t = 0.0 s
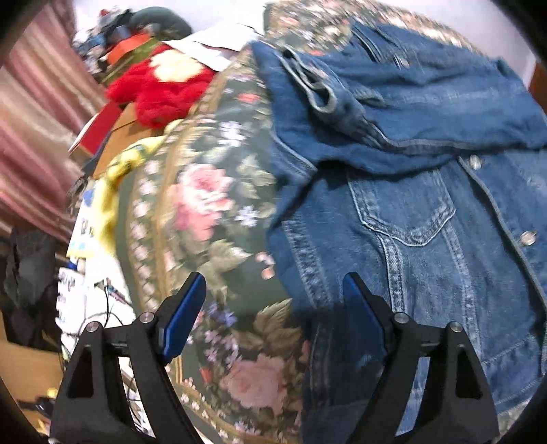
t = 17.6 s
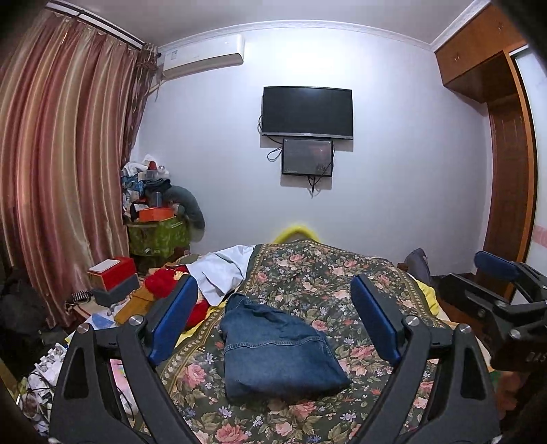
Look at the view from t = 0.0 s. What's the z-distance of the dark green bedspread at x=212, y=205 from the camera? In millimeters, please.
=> 146 mm.
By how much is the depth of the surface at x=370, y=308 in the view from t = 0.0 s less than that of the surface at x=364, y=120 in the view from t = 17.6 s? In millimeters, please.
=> 1462 mm.
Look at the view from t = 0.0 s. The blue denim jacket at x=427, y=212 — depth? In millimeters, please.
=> 151 mm.
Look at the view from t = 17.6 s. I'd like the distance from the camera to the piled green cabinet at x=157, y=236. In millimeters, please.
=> 1484 mm.
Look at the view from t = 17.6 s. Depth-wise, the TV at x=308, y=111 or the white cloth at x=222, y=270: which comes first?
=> The white cloth.
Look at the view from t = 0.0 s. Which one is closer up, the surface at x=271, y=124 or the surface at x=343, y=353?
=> The surface at x=343, y=353.
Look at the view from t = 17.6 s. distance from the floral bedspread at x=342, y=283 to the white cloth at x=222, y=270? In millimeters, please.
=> 491 mm.
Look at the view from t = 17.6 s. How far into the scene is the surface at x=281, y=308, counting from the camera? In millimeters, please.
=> 646 mm.
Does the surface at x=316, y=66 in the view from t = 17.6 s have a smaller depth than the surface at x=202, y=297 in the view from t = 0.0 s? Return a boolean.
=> False
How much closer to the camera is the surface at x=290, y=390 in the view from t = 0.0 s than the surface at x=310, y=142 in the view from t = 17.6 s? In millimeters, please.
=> 1439 mm.
